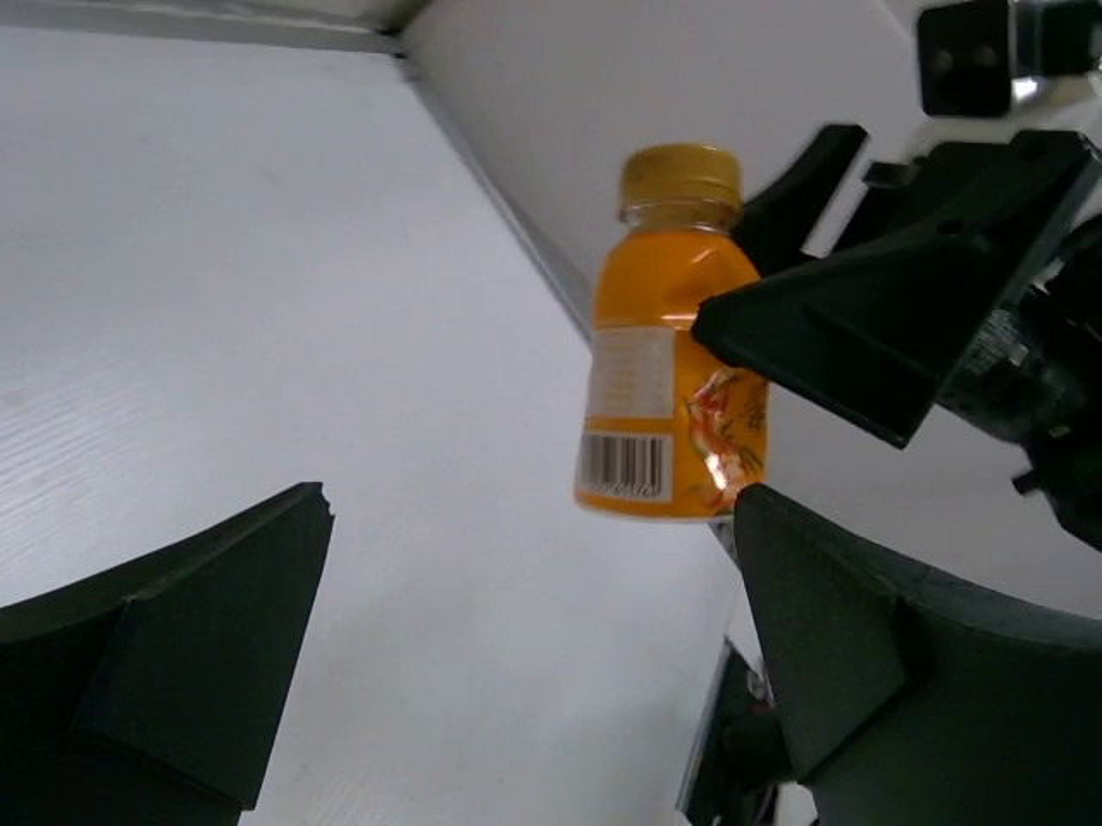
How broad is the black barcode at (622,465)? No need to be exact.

2cm.

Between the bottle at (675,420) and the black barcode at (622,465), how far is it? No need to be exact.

2cm.

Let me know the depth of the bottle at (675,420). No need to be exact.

20cm.

